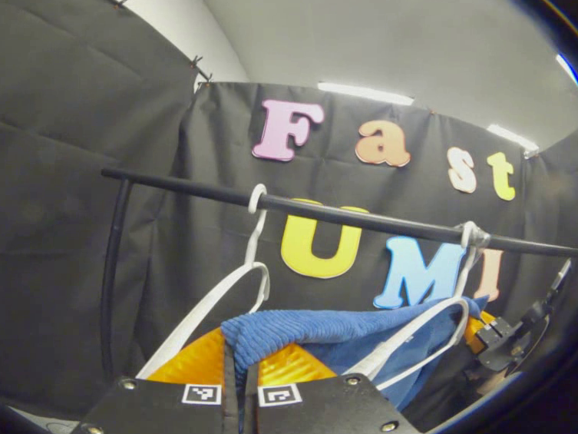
Estimate the distance from the camera to the rail located at <331, 215>.
[A] 9.9 inches [B] 5.0 inches [C] 19.6 inches [D] 38.9 inches
=> A
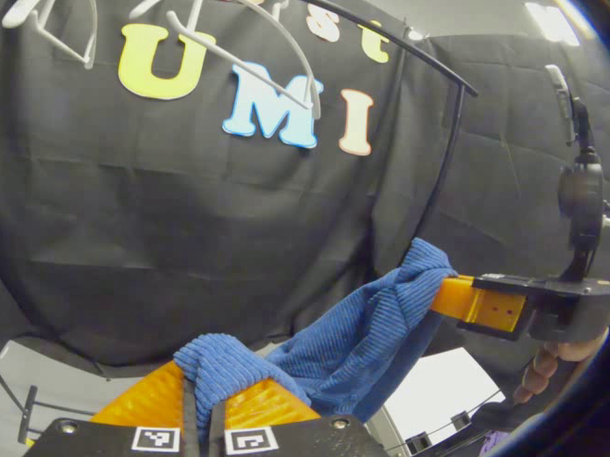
Estimate the distance from the camera to the point at <324, 255>.
[A] 65.1 inches [B] 46.3 inches
=> A
